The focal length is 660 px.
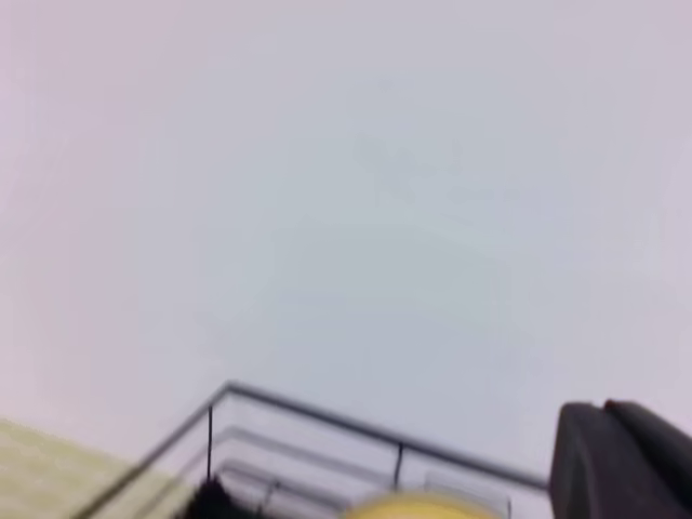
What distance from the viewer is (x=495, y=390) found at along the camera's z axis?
0.550 metres

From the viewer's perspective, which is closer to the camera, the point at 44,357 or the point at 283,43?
the point at 283,43

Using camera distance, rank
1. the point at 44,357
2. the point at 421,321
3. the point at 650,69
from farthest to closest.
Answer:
the point at 44,357
the point at 421,321
the point at 650,69

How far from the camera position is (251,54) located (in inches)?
20.00

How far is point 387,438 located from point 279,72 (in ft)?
1.104

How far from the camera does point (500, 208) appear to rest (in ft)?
1.601

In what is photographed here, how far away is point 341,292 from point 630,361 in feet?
0.761

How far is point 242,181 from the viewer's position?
0.552 meters

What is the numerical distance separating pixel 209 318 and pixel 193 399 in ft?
0.329

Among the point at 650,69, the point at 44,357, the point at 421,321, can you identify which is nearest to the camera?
the point at 650,69

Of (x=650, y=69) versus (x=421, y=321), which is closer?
(x=650, y=69)

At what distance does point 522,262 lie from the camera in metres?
0.498

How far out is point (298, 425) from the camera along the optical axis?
64.0 cm

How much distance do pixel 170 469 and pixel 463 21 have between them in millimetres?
525

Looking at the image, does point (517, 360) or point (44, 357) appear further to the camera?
point (44, 357)

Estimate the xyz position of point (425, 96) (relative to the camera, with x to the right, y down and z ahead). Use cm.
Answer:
(6.6, -13.1, 47.5)

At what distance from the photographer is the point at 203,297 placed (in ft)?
2.007

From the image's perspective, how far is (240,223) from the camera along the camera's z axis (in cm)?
56.8

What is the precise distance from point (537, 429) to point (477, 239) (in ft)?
0.576

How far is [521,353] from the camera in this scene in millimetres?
528

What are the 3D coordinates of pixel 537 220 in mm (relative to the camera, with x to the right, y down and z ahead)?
(149, -43, 482)

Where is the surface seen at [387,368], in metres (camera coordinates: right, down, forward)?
(0.047, 0.078, 0.576)

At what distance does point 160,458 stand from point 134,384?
8.9 centimetres
